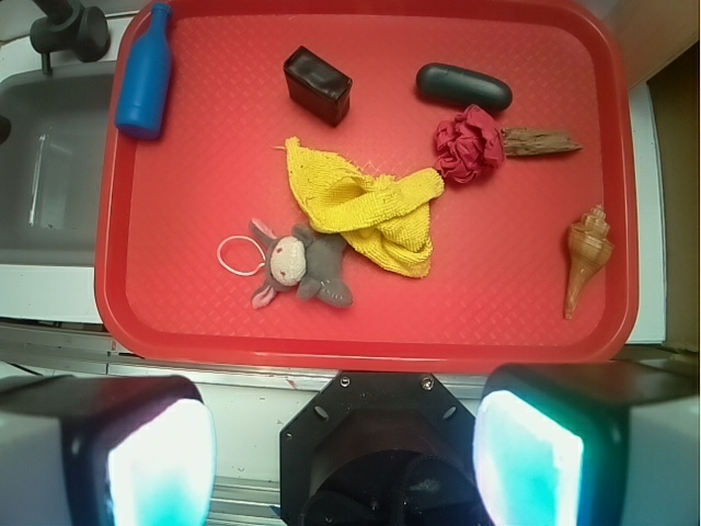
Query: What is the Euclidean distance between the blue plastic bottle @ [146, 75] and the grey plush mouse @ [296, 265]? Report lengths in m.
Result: 0.197 m
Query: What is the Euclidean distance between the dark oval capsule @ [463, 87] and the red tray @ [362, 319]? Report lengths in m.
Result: 0.198 m
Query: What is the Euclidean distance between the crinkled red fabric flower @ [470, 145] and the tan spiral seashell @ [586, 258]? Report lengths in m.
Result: 0.124 m
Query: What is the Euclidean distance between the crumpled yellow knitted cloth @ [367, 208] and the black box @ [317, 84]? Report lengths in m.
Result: 0.098 m
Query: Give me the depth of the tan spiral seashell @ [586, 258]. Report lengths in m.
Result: 0.264 m
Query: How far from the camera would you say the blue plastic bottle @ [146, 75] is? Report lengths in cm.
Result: 27.5 cm
